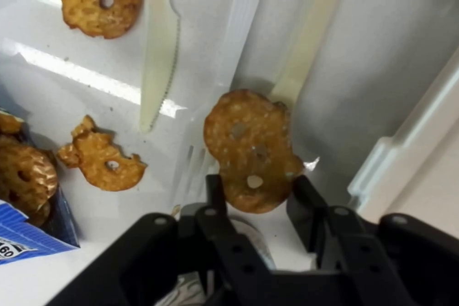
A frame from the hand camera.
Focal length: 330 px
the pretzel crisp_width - 0.036 m.
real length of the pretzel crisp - 0.061 m.
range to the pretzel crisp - 0.157 m.
